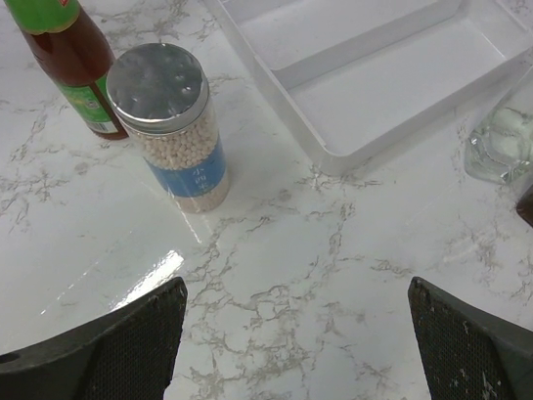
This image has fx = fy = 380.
the bottle at [68, 44] lateral side vs the fingertips: left
end effector to the silver-lidded spice jar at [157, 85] axial: 5.1 inches
the bottle at [68, 44] along-axis offset from the gripper tips: 7.6 inches
the silver-lidded spice jar side relative to gripper (left/right): left
